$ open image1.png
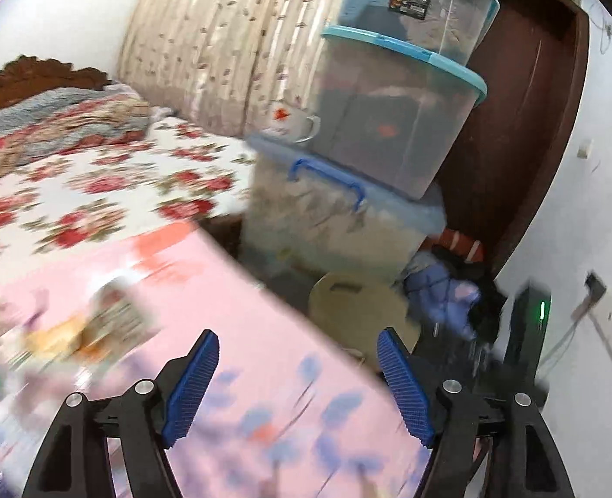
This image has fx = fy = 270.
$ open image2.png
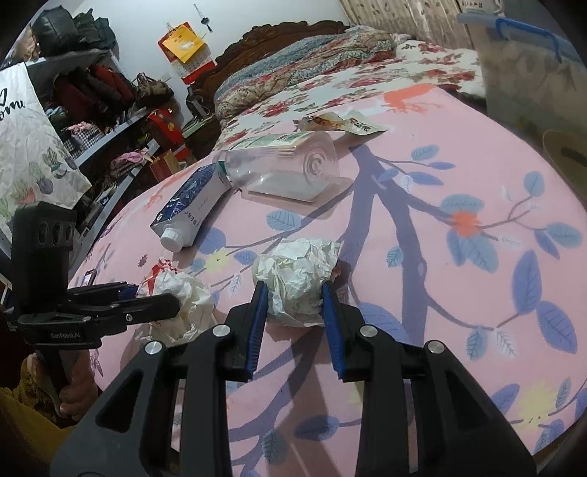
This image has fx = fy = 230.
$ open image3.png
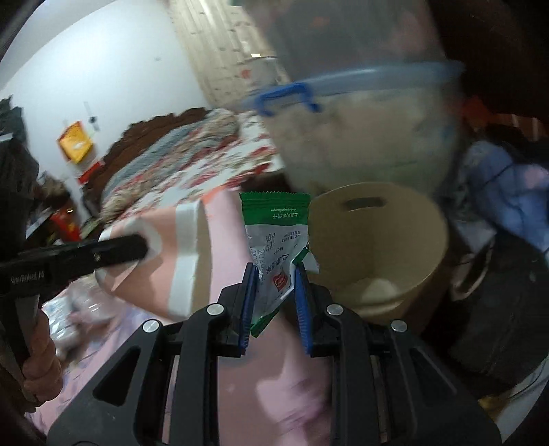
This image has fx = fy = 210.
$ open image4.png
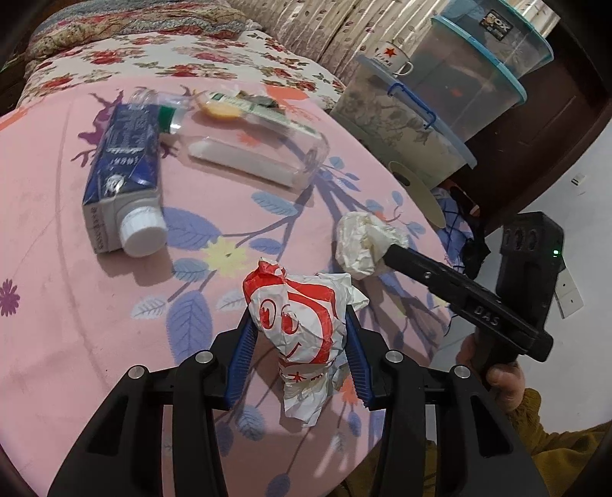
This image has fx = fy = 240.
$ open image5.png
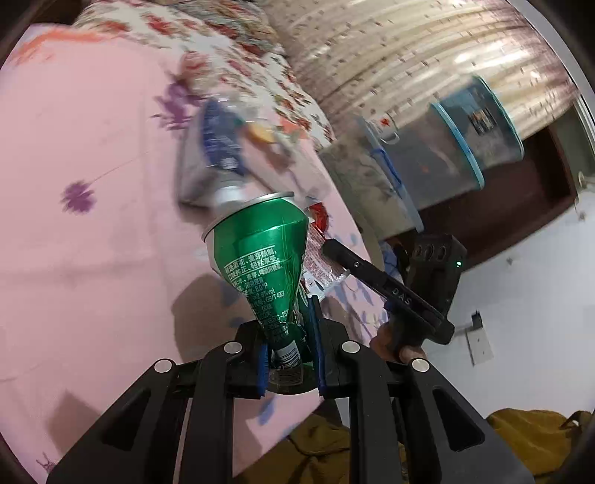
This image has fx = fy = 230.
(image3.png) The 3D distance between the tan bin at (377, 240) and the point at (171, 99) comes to 256 cm.
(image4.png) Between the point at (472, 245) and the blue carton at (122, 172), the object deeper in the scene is the point at (472, 245).
